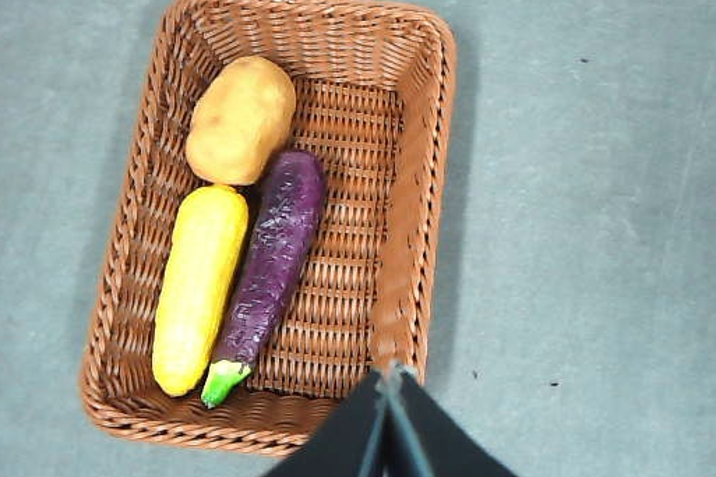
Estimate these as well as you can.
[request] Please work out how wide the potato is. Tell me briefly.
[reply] 5.9 cm, roughly.
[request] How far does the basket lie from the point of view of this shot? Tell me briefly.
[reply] 40.5 cm or so.
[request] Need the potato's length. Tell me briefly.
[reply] Approximately 8.9 cm.
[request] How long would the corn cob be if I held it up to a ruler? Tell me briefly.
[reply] Best guess, 13.2 cm.
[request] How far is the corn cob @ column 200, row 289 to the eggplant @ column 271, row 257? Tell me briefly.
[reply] It's about 4.6 cm.
